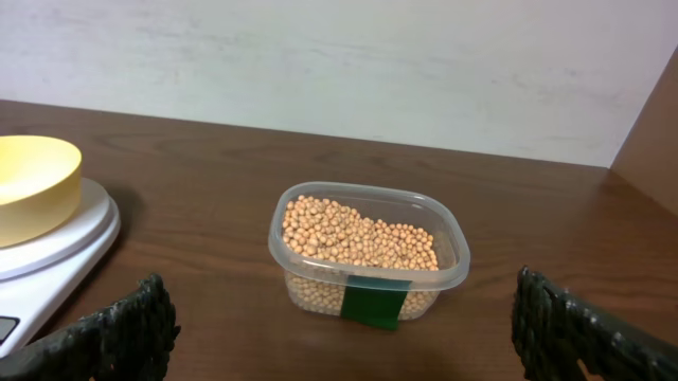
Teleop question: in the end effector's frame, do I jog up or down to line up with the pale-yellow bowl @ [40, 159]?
Down.
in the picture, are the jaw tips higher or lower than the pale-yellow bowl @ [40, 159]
Lower.
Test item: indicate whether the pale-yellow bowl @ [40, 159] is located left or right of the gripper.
Left.
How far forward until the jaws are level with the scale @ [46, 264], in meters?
~0.144 meters.
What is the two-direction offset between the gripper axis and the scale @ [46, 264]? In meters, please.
Left: 0.228 meters and down: 0.093 meters.
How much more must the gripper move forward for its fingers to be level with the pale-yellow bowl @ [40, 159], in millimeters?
~223 millimeters.
